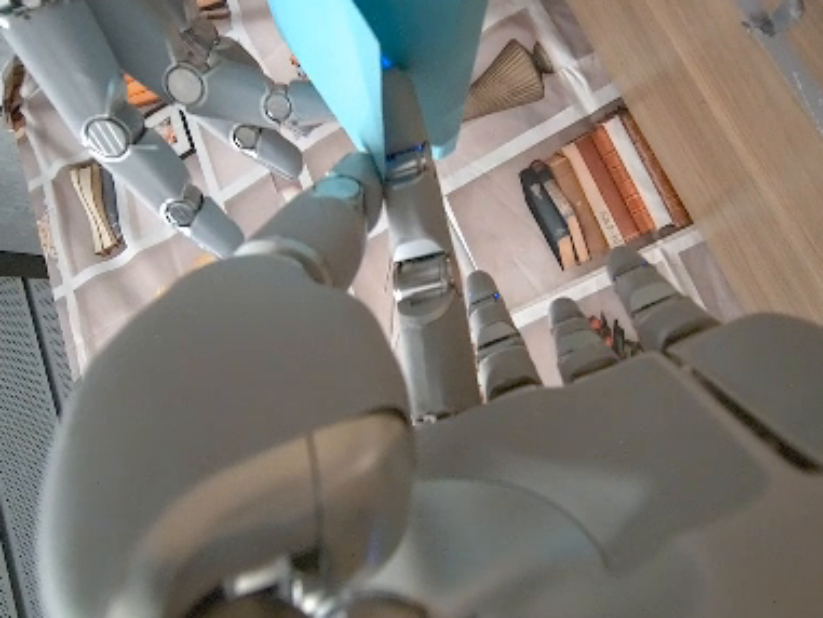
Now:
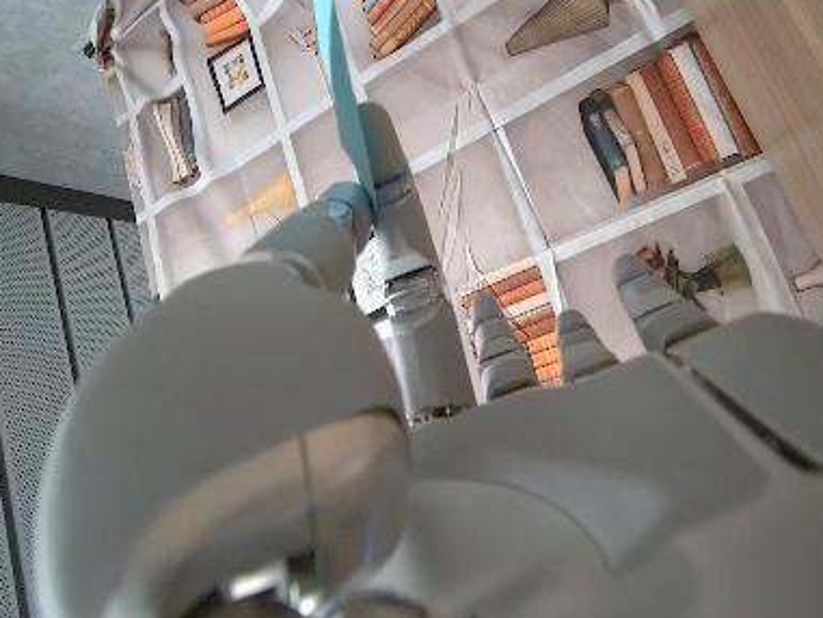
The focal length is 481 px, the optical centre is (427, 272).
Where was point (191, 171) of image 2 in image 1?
[115, 241]
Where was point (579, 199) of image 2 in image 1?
[526, 269]
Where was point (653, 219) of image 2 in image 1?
[598, 288]
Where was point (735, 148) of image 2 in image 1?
[669, 218]
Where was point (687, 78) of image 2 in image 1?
[621, 151]
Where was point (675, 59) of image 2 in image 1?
[607, 132]
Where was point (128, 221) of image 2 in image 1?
[48, 286]
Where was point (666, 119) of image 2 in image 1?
[603, 190]
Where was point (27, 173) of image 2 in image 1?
out of view
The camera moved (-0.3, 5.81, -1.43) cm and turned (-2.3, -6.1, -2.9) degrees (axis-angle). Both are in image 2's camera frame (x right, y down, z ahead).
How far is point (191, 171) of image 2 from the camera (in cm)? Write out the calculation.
Match in image 1: (115, 241)
Lens distortion: small, but non-square pixels can throw off triangulation
Depth ~ 81.1 cm
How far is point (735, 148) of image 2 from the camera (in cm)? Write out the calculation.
Match in image 1: (669, 218)
Lens distortion: small, but non-square pixels can throw off triangulation
Depth ~ 48.8 cm
